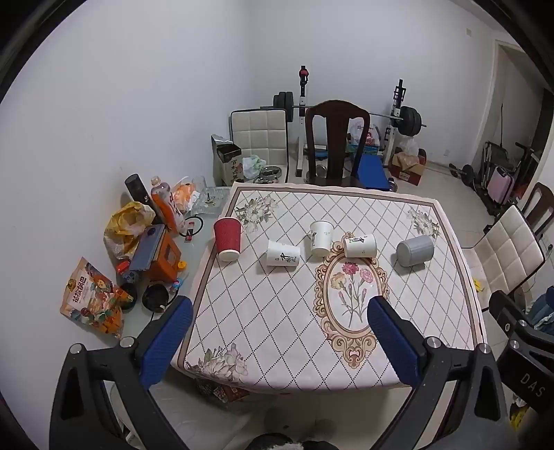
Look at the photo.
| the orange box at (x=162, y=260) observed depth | 54.0 cm |
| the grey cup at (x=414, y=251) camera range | 53.6 cm |
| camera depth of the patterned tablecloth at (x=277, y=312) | 53.2 cm |
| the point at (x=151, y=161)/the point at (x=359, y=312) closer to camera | the point at (x=359, y=312) |
